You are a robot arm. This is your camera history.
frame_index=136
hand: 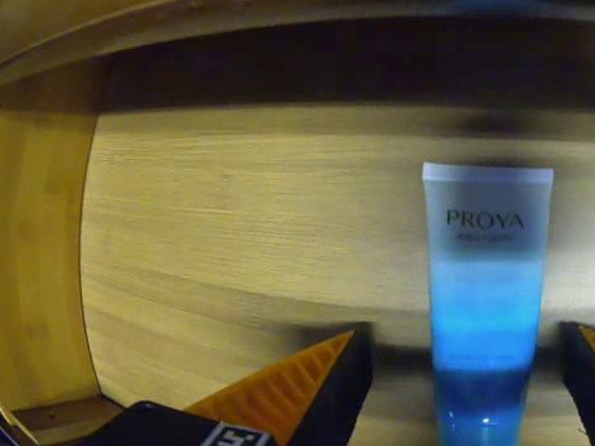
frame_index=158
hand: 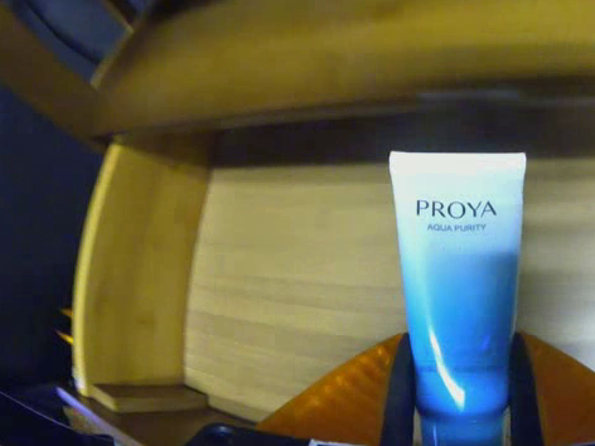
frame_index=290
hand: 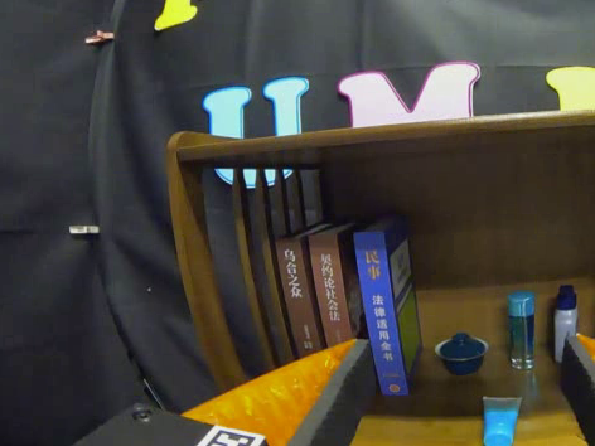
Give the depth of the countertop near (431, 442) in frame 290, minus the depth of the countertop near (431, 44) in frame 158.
22.5 centimeters

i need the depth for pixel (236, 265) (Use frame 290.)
106.5 centimeters

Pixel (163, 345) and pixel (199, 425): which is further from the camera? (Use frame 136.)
Pixel (163, 345)

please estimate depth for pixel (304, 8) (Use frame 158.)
22.6 centimeters

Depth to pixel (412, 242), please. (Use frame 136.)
16.0 centimeters

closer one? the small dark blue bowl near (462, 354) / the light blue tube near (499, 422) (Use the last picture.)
The light blue tube

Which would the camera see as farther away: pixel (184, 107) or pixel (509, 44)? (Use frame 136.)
Pixel (184, 107)

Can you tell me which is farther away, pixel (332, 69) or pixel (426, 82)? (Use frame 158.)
Pixel (332, 69)

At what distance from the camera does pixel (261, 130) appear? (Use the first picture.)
18.9 centimeters

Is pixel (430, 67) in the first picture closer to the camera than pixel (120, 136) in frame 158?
Yes

